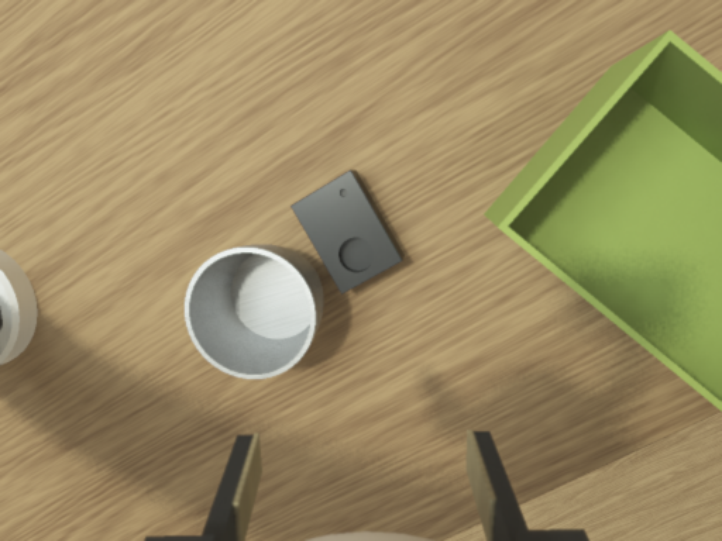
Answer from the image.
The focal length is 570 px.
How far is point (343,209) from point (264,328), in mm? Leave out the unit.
99
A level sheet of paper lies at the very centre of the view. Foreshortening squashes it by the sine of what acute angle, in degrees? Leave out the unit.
78
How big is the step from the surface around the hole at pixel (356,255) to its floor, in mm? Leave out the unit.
8
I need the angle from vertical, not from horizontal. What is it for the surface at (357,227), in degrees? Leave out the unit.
90
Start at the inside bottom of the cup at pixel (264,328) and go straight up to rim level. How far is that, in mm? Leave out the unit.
51
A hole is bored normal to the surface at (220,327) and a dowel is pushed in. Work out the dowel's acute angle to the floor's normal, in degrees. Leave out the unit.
83
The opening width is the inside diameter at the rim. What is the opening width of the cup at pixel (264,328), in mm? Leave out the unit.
70
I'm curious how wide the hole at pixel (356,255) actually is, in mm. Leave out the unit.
21
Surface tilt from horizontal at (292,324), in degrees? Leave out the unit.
1
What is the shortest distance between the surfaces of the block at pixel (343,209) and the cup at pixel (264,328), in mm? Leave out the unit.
8
